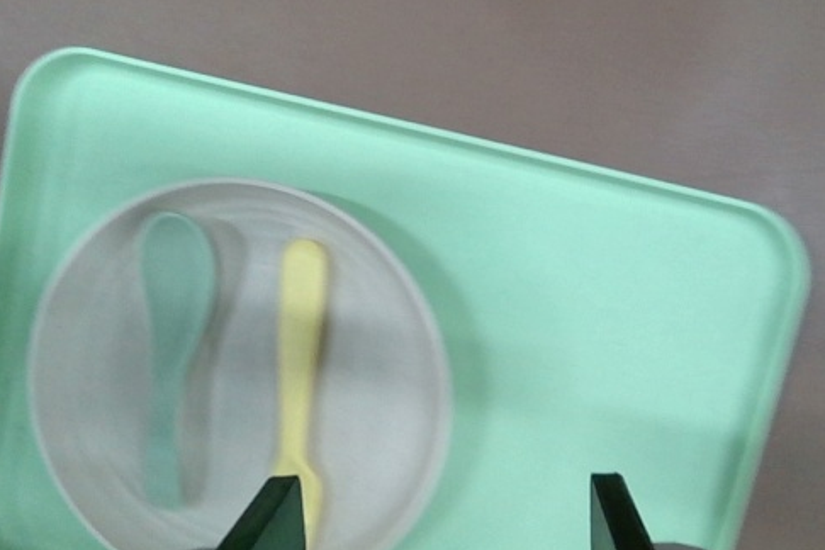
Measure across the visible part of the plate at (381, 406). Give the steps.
Actual size: about 19.7 cm
Edges: (31, 352), (450, 411)
Size in pixels = sqrt((450 - 31)^2 + (411 - 352)^2) = 423 px
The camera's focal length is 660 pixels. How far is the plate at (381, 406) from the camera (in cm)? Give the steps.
Depth = focal length * actual size / size in pixels = 660 * 19.7 / 423 = 30.7 cm
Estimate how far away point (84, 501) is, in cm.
31.2
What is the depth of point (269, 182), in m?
0.29
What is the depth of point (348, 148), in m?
0.31
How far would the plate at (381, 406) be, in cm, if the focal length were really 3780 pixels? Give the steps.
Depth = focal length * actual size / size in pixels = 3780 * 19.7 / 423 = 176.0 cm
